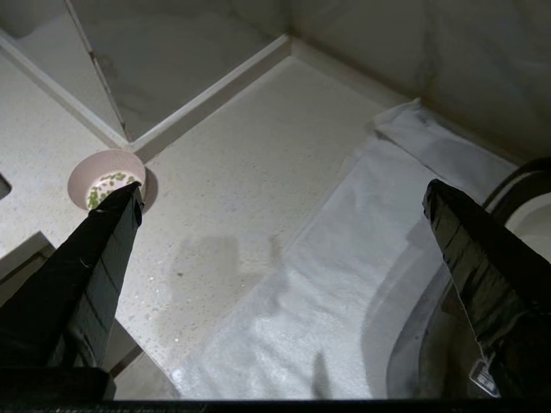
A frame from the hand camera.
Input: Which has more distance from the camera: the surface at (311, 308) or the surface at (353, 28)?
A) the surface at (353, 28) B) the surface at (311, 308)
Output: A)
Input: Give the depth of the surface at (8, 185) relative to the camera.
A) 193.2 cm B) 61.7 cm C) 341.9 cm D) 109.1 cm
Output: B)
Input: Who's closer to the camera, the surface at (348, 350) or the surface at (250, 111)?
A) the surface at (250, 111) B) the surface at (348, 350)
Output: B)
Input: Give me the range from the camera to the surface at (344, 109).
A) 25.4 cm B) 71.2 cm C) 42.6 cm D) 15.2 cm
Output: B)
